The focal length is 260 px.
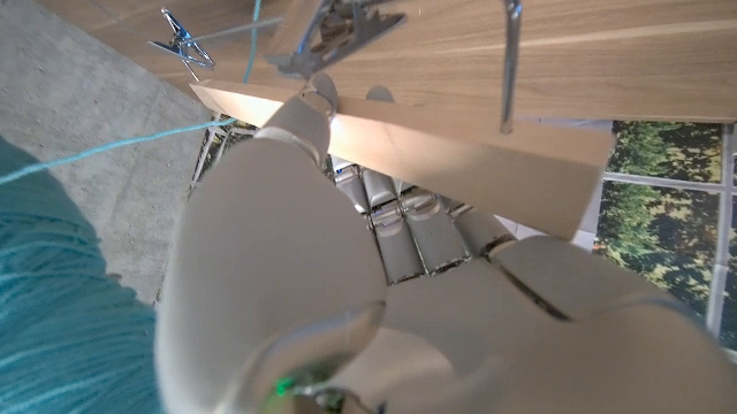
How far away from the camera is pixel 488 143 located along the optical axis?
81mm

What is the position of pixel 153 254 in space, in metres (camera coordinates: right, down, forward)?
(-0.767, 0.139, 0.940)

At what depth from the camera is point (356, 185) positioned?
0.134m

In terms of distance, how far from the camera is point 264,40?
1.648 feet

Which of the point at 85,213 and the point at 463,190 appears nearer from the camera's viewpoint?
the point at 463,190

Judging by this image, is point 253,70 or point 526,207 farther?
point 253,70

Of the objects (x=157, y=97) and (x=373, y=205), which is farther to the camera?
(x=157, y=97)

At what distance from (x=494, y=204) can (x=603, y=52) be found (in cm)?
38.2

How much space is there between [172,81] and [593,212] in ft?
3.829

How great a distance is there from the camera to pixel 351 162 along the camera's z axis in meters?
0.138

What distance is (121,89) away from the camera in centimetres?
78.6

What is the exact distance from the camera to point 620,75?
342mm

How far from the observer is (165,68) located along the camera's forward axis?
771 mm

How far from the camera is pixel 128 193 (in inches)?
33.26

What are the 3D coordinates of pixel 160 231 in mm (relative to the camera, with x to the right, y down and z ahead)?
(-744, 61, 943)

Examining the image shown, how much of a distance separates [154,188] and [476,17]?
1.061m

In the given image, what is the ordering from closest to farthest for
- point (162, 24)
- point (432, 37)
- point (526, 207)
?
1. point (526, 207)
2. point (432, 37)
3. point (162, 24)

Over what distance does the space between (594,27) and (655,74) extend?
0.115m

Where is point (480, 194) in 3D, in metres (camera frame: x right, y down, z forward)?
(0.043, -0.006, 0.094)

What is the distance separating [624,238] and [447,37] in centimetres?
38.0

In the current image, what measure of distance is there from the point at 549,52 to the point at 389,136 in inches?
14.62

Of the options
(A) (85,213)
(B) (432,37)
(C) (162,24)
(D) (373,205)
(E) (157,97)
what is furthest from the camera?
(E) (157,97)

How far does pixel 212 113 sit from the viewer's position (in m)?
1.008
